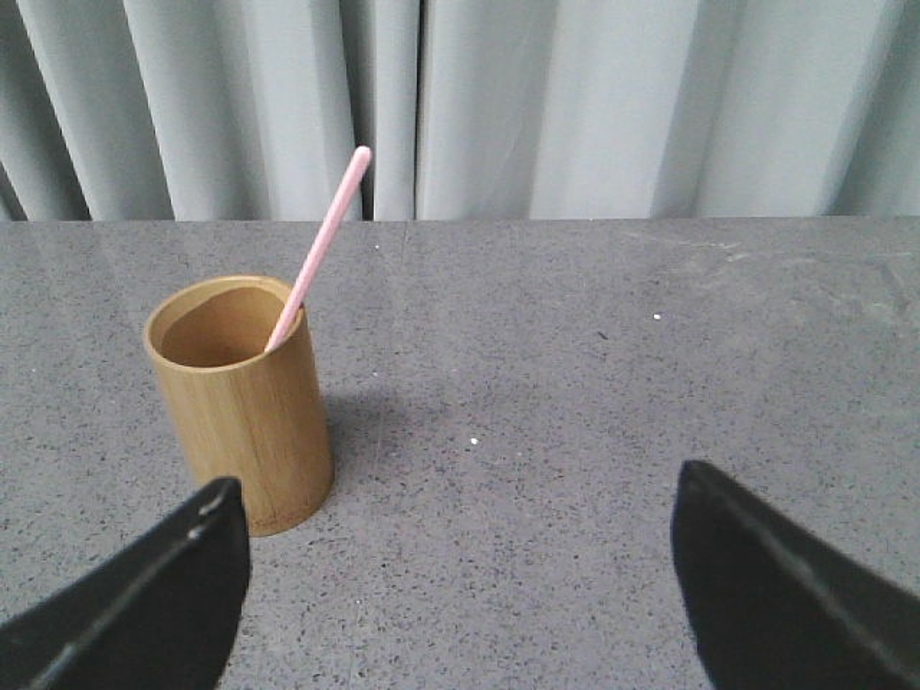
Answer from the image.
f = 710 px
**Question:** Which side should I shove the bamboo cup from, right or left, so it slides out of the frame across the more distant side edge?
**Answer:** Left.

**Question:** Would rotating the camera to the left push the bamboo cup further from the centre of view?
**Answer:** No.

